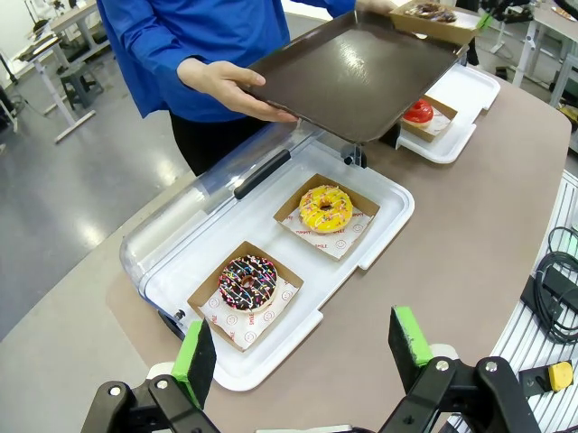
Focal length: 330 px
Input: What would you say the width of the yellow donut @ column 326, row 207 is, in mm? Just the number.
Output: 92
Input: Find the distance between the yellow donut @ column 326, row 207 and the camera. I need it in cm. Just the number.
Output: 58
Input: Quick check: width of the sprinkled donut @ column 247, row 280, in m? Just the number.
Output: 0.09
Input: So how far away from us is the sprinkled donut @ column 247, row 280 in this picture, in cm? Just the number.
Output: 50
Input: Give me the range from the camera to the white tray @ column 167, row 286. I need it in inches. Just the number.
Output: 21
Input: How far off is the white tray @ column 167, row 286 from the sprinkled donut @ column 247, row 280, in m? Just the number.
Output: 0.16
